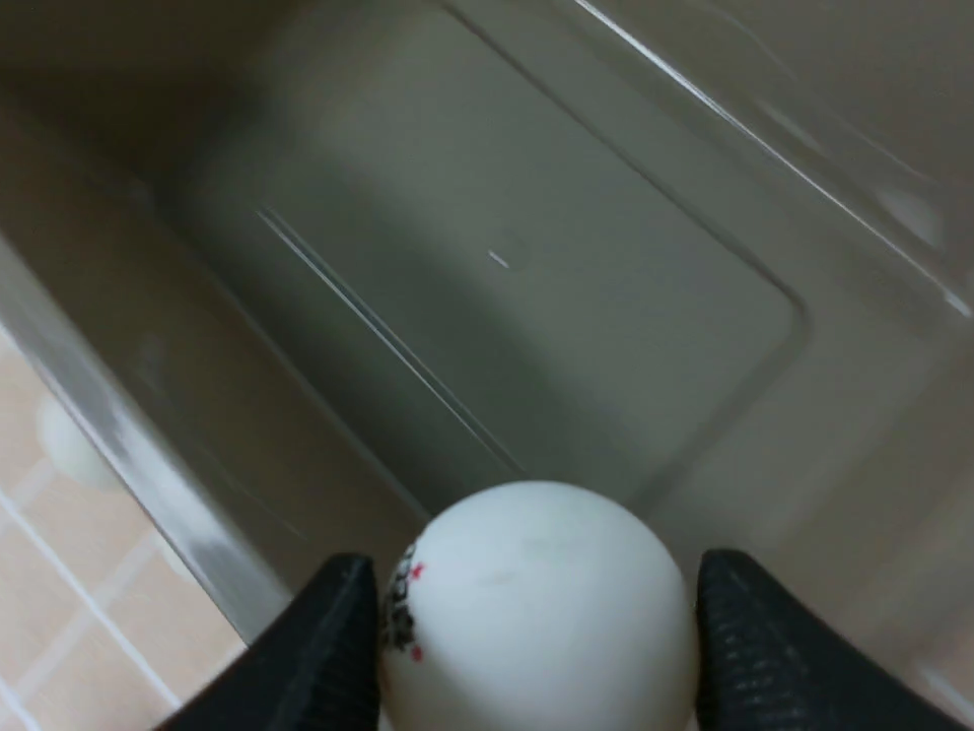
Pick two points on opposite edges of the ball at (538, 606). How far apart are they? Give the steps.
Physical span ≈ 3.6 cm
Endpoints: (384, 606), (689, 606)
Span in the image = 689 - 384 = 305 px
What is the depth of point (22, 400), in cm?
31.6
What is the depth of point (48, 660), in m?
0.29
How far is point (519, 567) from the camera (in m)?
0.10
